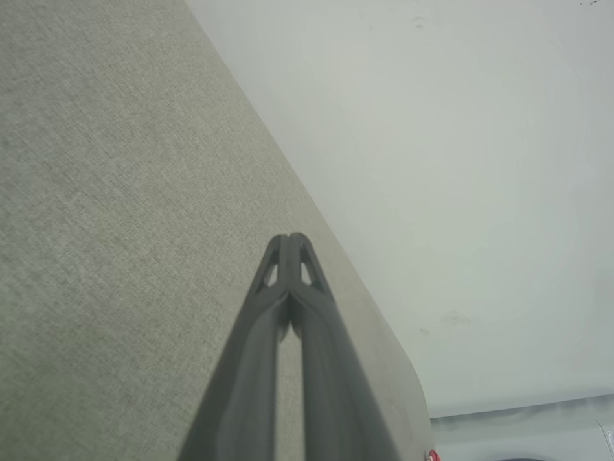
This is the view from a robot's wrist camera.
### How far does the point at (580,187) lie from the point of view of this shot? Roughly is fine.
Approx. 24 in

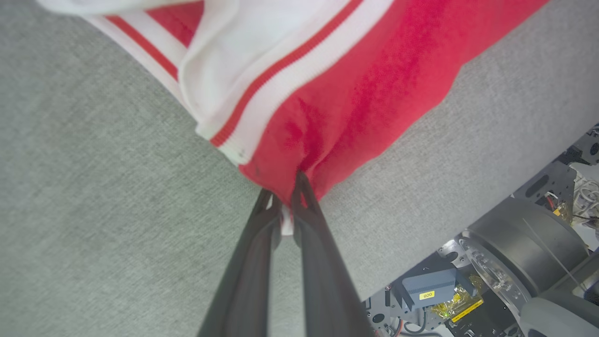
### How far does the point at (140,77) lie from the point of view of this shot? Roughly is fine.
Approx. 3 in

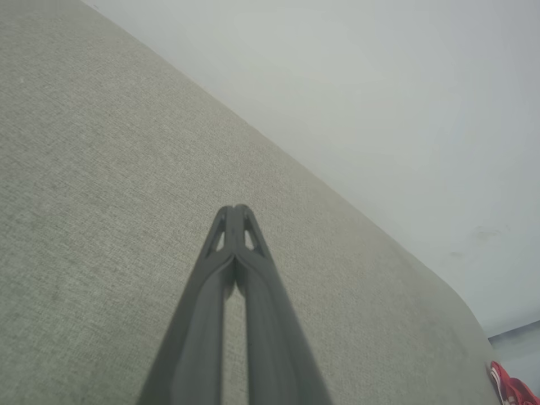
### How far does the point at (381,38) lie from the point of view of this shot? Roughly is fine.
Approx. 21 in

